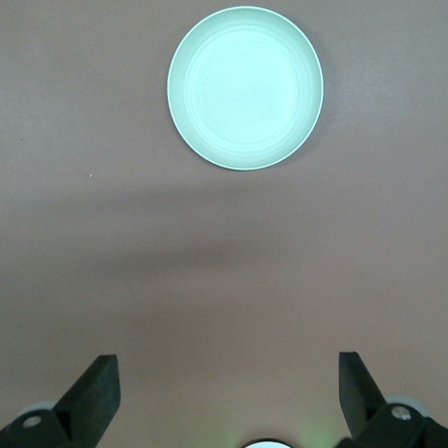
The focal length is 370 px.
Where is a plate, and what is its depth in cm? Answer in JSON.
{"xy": [246, 89], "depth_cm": 55.5}
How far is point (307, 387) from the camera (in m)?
0.677
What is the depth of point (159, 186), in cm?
59.9
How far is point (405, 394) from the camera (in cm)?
67.1
